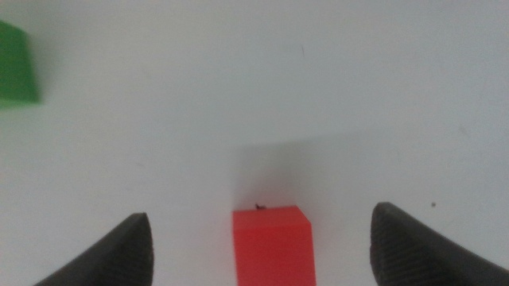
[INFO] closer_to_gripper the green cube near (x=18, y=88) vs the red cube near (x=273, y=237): The red cube
